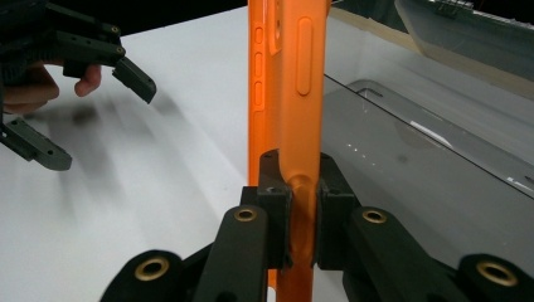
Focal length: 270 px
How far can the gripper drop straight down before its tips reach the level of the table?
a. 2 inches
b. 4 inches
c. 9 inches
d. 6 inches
b. 4 inches
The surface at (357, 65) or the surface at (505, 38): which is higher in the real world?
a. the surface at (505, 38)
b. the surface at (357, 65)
a. the surface at (505, 38)
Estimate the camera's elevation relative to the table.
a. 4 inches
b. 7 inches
b. 7 inches
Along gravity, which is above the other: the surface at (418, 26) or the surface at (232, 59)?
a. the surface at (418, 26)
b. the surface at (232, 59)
a. the surface at (418, 26)
